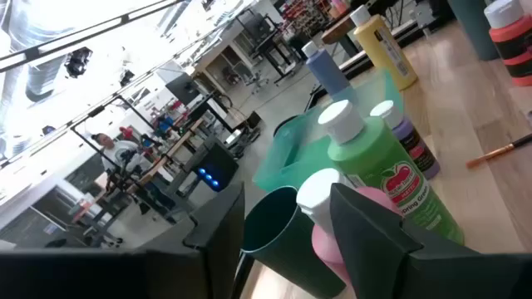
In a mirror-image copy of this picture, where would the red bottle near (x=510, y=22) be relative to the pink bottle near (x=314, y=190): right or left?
left
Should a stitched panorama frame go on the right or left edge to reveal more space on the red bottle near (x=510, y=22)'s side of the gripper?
right
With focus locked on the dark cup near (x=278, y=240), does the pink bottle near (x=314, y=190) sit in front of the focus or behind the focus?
in front of the focus
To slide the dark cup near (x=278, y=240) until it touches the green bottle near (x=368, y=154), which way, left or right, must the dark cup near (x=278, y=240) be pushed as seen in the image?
right
